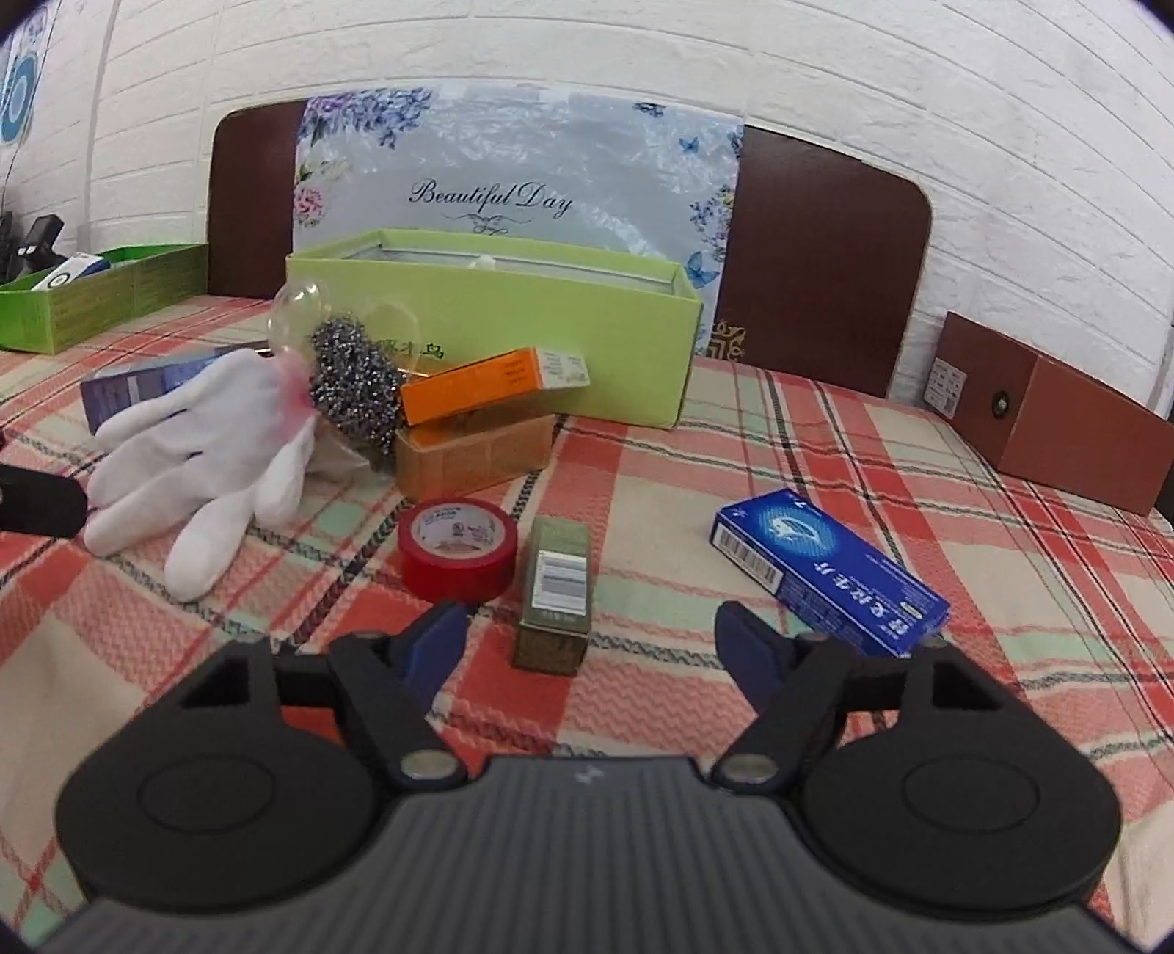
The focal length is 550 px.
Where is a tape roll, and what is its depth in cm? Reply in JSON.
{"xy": [458, 548], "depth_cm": 19.0}
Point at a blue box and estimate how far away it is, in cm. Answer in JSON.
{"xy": [805, 558], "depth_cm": 21.4}
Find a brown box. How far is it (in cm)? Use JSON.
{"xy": [1045, 422], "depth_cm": 33.9}
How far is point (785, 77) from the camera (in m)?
0.405
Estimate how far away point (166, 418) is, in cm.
17.9
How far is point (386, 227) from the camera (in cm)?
50.4
